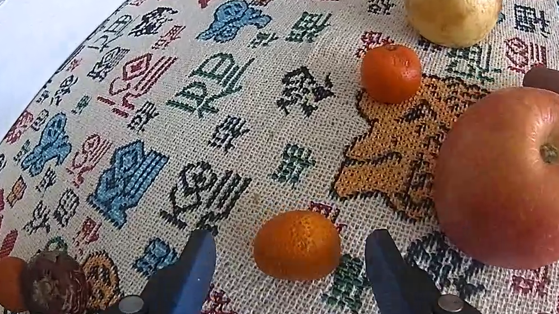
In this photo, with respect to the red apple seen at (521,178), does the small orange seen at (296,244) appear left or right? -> left
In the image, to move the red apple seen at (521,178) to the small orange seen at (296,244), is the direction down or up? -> down
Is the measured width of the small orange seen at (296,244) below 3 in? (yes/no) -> yes
